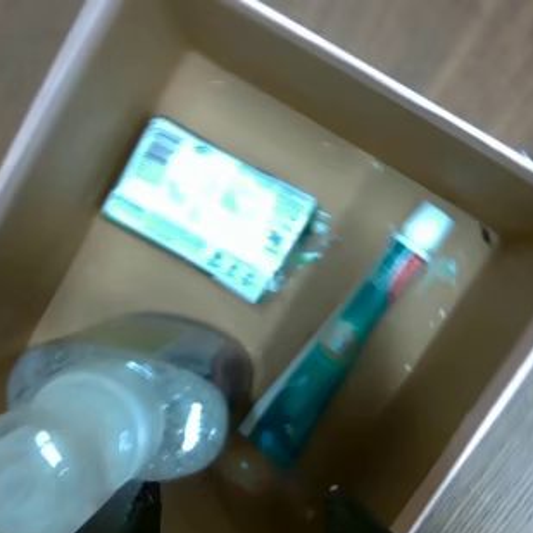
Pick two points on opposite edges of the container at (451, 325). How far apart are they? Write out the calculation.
True span ≈ 18.6 cm
Edge pixels: (4, 162), (475, 444)
Apparent span = √((475 - 4)² + (444 - 162)²) = 549 px
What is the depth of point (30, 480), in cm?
13.8
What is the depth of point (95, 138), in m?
0.23
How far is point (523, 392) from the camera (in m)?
0.28
